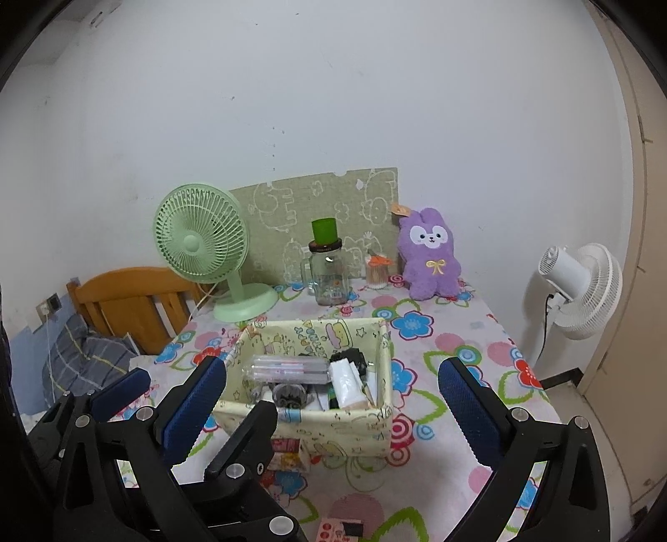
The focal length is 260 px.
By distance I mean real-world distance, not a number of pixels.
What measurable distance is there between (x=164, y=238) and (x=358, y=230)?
0.459 m

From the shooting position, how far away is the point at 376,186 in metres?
0.589

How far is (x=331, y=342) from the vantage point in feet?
1.147

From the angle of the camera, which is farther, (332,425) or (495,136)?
(495,136)

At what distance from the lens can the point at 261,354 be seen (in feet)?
1.188

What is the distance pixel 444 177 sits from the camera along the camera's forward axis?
56.0 centimetres

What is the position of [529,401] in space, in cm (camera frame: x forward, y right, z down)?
(25.0, 27.4, 16.0)

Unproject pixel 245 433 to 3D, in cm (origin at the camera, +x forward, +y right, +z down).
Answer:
(8.7, -3.4, 5.9)

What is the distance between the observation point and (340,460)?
24.7cm

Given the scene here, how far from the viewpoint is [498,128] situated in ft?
1.561

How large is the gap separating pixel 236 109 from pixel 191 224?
13.77 inches

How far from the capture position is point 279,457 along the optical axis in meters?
0.216

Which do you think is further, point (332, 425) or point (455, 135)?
point (455, 135)

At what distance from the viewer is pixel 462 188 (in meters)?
0.566

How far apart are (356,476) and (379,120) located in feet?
2.209

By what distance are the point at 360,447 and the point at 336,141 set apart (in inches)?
23.79

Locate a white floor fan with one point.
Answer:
(580,288)

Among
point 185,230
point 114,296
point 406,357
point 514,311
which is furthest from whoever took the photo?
point 114,296
